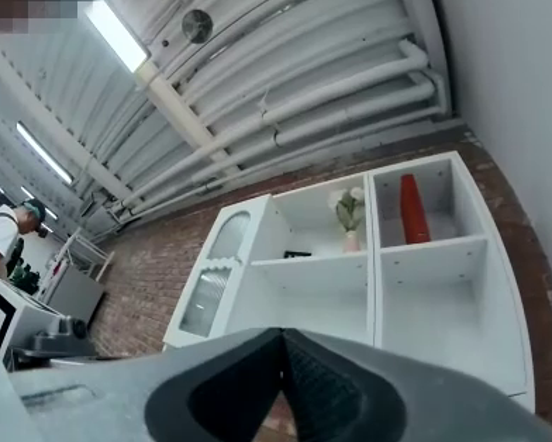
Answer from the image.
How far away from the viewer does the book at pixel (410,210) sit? 20.6 inches
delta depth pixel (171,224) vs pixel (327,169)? 36.1 inches
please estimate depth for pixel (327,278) 26.0 inches
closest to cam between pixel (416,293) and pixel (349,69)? pixel (416,293)
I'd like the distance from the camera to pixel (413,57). 31.4 inches
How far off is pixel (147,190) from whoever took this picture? 89.8 inches
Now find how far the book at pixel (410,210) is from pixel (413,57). 36.0 inches
